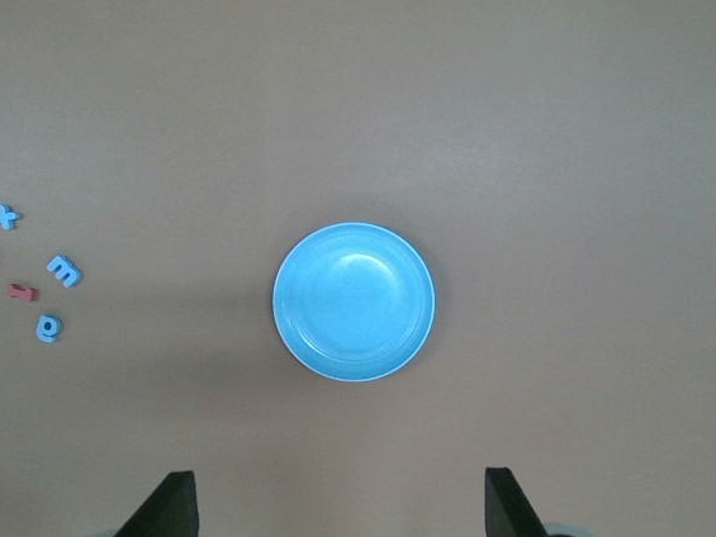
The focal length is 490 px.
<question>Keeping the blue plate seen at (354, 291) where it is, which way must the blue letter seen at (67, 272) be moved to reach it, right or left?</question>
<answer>right</answer>
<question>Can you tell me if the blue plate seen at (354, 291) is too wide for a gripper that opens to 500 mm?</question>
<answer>no</answer>
